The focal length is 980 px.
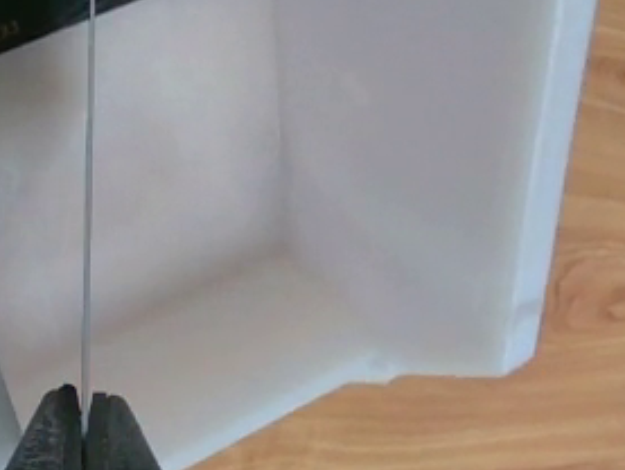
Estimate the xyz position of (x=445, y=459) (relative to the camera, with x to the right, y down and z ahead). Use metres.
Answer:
(0.051, 0.089, 0.402)

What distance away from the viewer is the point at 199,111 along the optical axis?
0.232 m

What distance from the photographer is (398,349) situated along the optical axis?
24.4cm

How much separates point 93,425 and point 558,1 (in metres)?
0.098

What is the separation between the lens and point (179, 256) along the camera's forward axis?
0.252 m

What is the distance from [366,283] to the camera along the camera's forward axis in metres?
0.242

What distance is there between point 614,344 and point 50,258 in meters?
0.278

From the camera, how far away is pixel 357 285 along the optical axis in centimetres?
24.7

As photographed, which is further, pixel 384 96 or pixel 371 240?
pixel 371 240

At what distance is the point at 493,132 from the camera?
186 mm

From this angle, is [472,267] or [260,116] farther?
[260,116]

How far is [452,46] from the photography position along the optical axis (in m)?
0.184

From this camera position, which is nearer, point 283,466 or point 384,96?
point 384,96

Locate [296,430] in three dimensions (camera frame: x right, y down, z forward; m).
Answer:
(-0.006, 0.066, 0.331)

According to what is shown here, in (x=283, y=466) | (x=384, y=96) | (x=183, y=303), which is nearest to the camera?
(x=384, y=96)

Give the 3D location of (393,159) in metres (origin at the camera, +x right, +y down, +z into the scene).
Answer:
(0.016, -0.015, 0.212)

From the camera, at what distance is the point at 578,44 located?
0.174 meters

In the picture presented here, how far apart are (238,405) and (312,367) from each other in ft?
0.071

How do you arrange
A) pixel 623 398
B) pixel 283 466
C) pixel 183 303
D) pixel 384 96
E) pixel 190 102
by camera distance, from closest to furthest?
pixel 384 96 → pixel 190 102 → pixel 183 303 → pixel 283 466 → pixel 623 398

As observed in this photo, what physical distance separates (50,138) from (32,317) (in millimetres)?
49

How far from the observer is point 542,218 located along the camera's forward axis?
0.640 feet

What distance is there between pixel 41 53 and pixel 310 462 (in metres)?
0.197

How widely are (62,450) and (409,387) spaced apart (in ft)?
0.847
